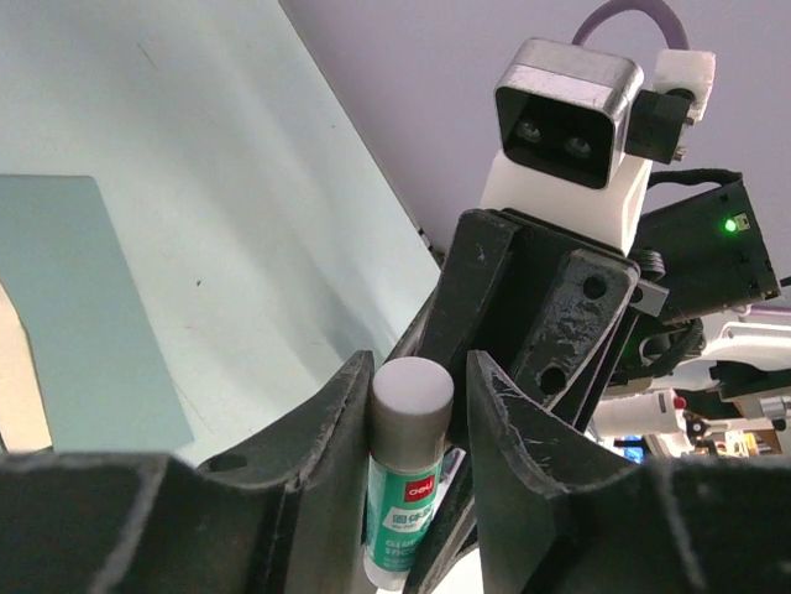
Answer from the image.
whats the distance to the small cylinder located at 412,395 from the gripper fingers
0.026 m
